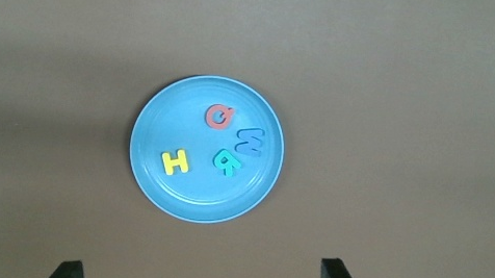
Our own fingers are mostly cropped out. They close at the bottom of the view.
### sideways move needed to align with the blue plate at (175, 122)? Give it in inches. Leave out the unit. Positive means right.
-2.2

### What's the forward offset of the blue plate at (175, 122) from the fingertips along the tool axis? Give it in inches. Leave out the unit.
14.3

